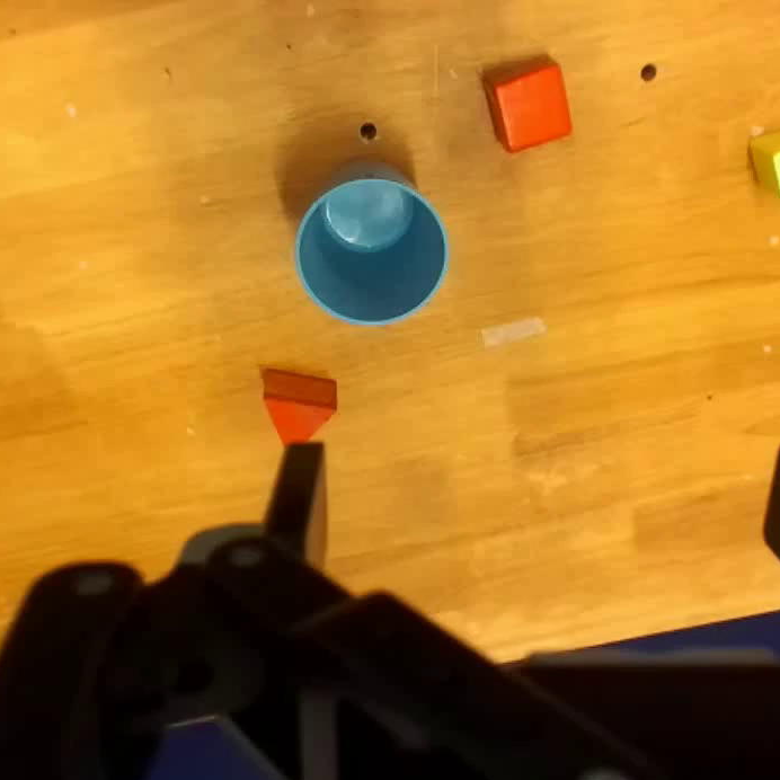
the red block located at (x=531, y=122) est. width (centimeters):
4
d(the blue cup located at (x=371, y=251), the red block located at (x=531, y=122)) (centimeters):
13
